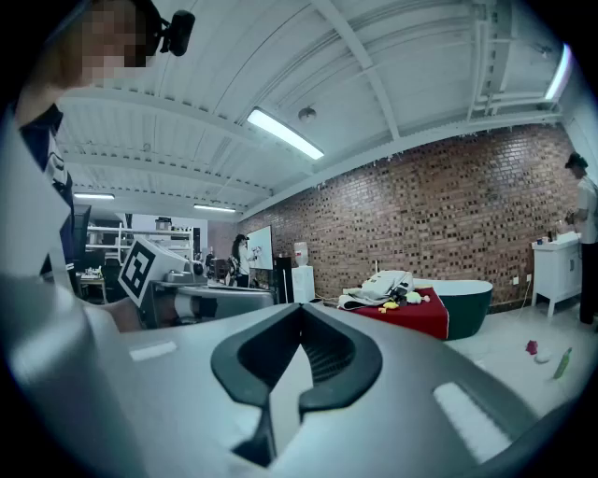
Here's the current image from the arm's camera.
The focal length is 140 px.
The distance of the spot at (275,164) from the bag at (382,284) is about 292cm.
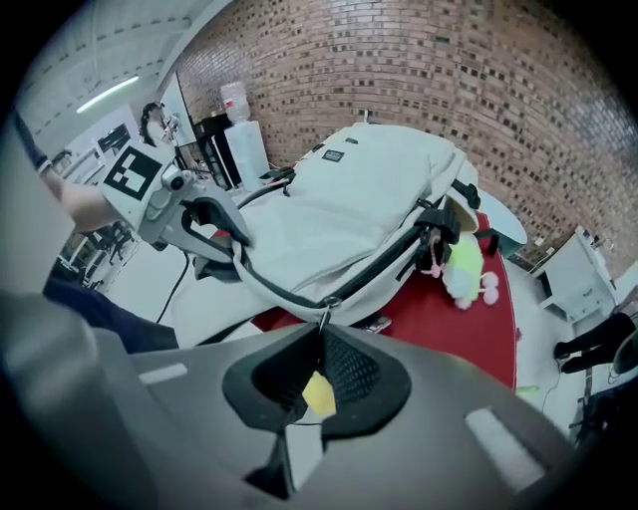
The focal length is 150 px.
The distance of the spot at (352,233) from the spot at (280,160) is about 201cm.
